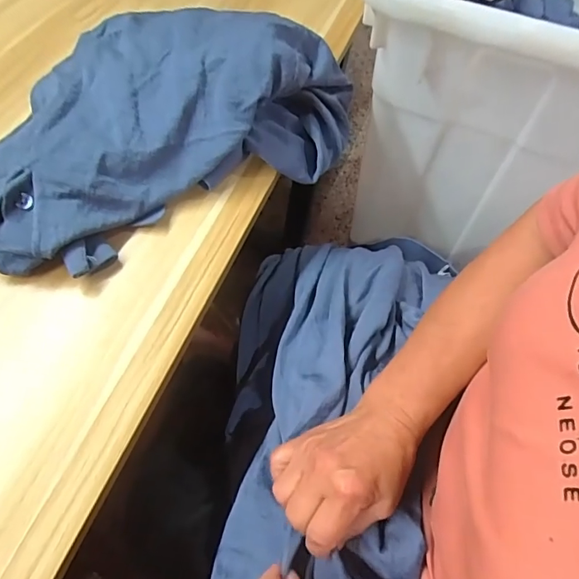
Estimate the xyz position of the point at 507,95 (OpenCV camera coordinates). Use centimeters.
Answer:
(24.4, -21.8, 50.5)

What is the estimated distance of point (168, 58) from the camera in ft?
1.325

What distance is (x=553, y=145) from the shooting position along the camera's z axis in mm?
522

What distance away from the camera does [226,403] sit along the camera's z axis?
62.1cm

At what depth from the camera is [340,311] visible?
0.407 meters

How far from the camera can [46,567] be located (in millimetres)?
249

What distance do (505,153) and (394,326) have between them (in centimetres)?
30.8

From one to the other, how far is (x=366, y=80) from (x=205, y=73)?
142.1 centimetres

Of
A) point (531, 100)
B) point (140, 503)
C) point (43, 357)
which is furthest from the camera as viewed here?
point (531, 100)

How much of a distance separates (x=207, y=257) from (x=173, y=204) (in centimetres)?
6.3

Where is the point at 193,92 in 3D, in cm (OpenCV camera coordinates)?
(-8.3, -17.1, 38.6)

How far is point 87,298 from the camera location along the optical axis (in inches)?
13.92

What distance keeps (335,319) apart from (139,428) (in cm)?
19.1

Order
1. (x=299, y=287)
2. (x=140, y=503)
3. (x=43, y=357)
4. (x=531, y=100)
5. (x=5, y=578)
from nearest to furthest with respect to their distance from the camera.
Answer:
1. (x=5, y=578)
2. (x=43, y=357)
3. (x=140, y=503)
4. (x=299, y=287)
5. (x=531, y=100)

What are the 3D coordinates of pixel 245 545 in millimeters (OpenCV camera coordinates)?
(-34, 199, 342)

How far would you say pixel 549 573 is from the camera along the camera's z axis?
6.58 inches

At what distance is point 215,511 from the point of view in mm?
382

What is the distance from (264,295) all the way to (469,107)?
0.336m

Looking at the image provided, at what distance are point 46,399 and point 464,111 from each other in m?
0.536

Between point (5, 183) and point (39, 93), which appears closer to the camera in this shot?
point (5, 183)

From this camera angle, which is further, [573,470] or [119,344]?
[119,344]

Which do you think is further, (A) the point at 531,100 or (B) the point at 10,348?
(A) the point at 531,100

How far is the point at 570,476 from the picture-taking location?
0.583ft
